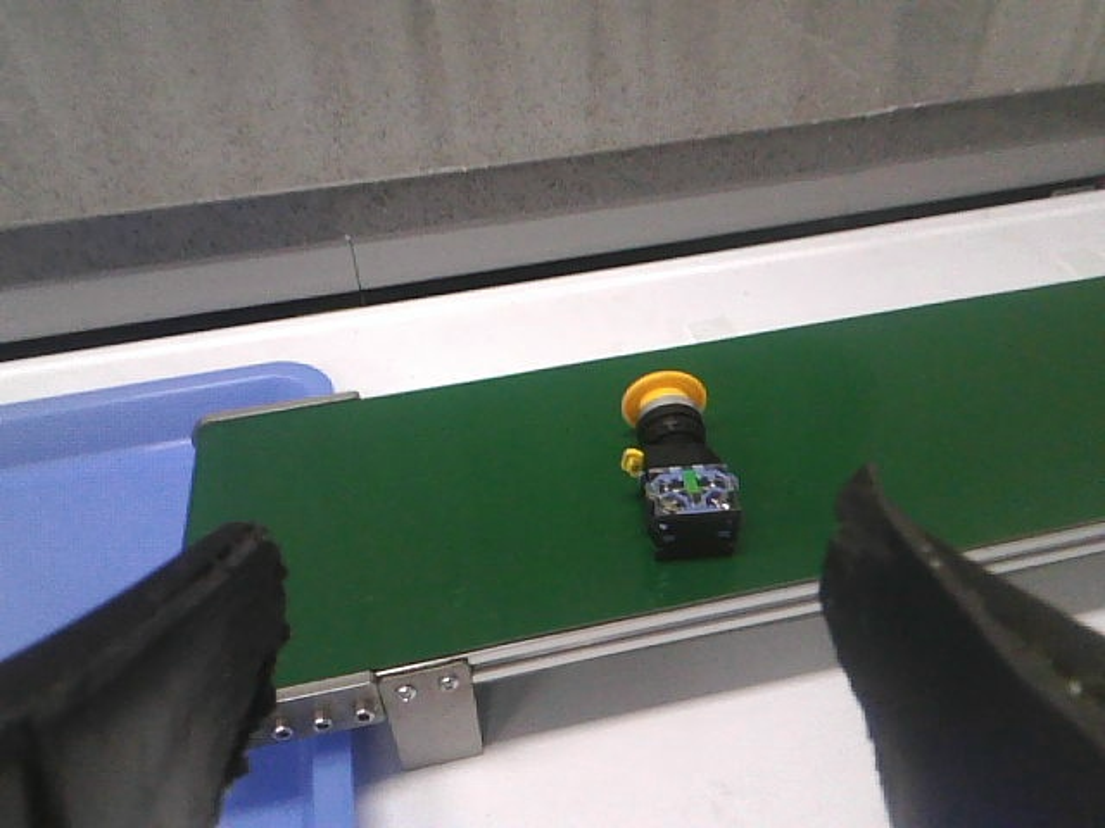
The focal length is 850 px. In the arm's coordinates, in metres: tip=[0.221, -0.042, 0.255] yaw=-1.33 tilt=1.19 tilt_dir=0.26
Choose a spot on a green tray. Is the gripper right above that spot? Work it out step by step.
Green tray: at (458, 518)
Spot straight below the gripper: below the image
Offset right in the image ≈ -0.041 m
Offset up in the image ≈ 0.163 m
Image right, in the arm's axes = (cos(yaw), sin(yaw)) = (cos(-1.33), sin(-1.33)) = (0.238, -0.971)
Image up, in the arm's axes = (-sin(yaw), cos(yaw)) = (0.971, 0.238)
Move = offset right × image right + offset up × image up = -0.041 × (0.238, -0.971) + 0.163 × (0.971, 0.238) = (0.149, 0.079) m
New position = tip + move = (0.221, -0.042) + (0.149, 0.079) = (0.370, 0.037) m
Distance to move = √(0.149² + 0.079²) = 0.169 m
Lined up (within 0.02 m)? 0.169 ≥ 0.02, so no
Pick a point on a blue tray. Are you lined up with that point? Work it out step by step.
Blue tray: at (97, 461)
Spot straight below the gripper: below the image
Offset right in the image ≈ -0.252 m
Offset up in the image ≈ 0.253 m
Image right, in the arm's axes = (cos(yaw), sin(yaw)) = (cos(-1.33), sin(-1.33)) = (0.238, -0.971)
Image up, in the arm's axes = (-sin(yaw), cos(yaw)) = (0.971, 0.238)
Move = offset right × image right + offset up × image up = -0.252 × (0.238, -0.971) + 0.253 × (0.971, 0.238) = (0.186, 0.305) m
New position = tip + move = (0.221, -0.042) + (0.186, 0.305) = (0.407, 0.263) m
Distance to move = √(0.186² + 0.305²) = 0.357 m
Lined up (within 0.02 m)? 0.357 ≥ 0.02, so no
